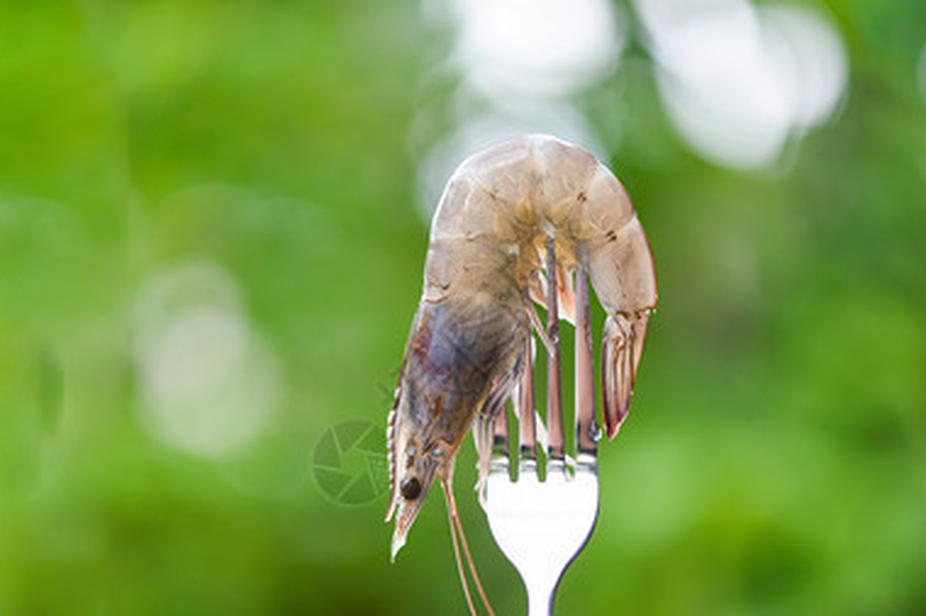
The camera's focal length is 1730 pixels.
1. Judging by the image, how wide do you think the shrimp tail located at (x=620, y=366) is? Tell me briefly.
Just about 0.8 centimetres.
2. What length does the fork tine located at (x=554, y=366) have? Tell me briefly.
It's 4.8 centimetres long.
3. Work out how long the shrimp tail located at (x=620, y=366) is. Tell me briefly.
Maybe 2.7 centimetres.
